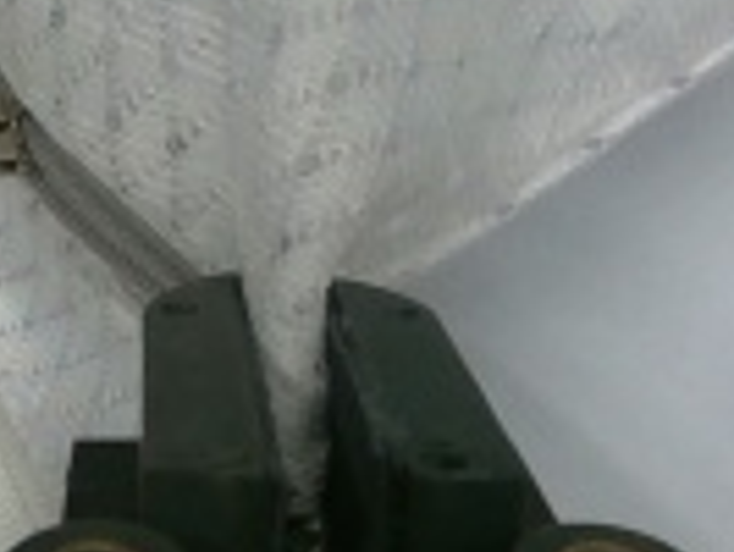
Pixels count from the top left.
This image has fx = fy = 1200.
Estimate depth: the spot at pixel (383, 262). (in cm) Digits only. 11.9
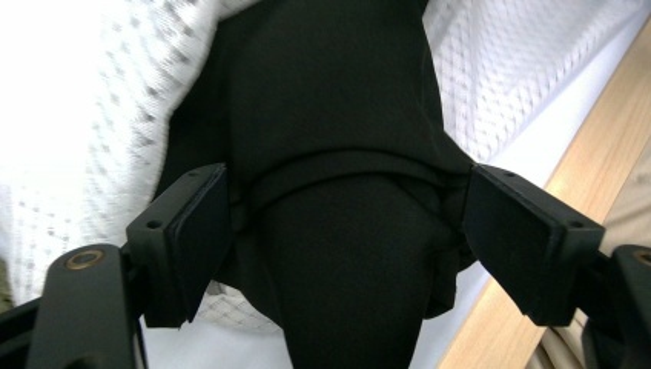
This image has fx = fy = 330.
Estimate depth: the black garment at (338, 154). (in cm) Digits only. 9.5
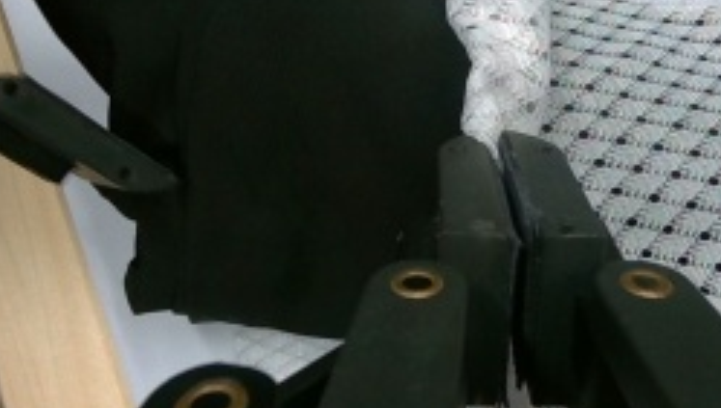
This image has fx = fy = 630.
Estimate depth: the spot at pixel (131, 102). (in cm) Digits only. 17.4
